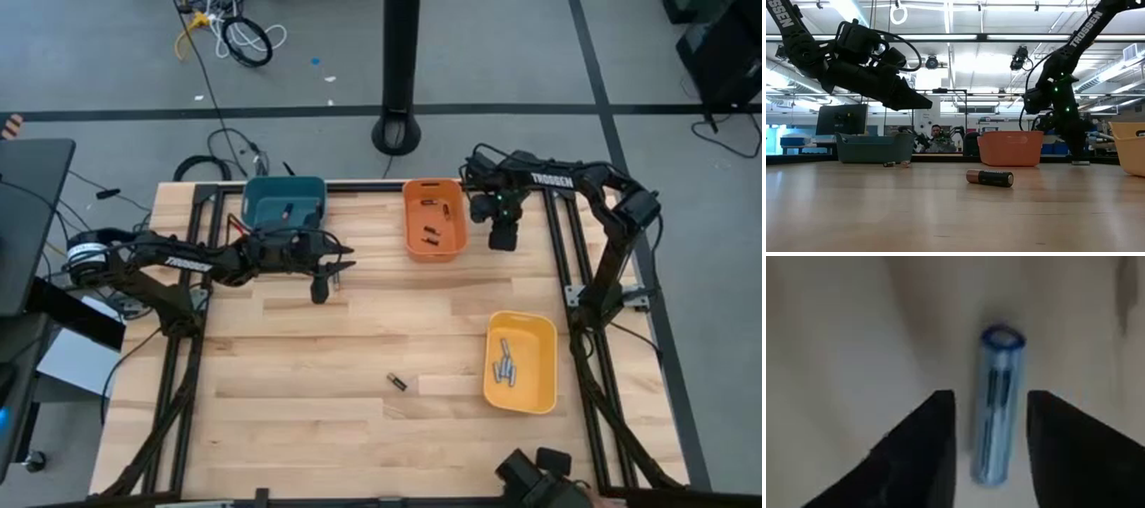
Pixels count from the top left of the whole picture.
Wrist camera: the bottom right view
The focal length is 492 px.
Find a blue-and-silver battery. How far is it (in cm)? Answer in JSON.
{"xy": [999, 398], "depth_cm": 12.0}
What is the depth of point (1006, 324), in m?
0.11
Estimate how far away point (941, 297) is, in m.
0.11
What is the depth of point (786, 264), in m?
0.10
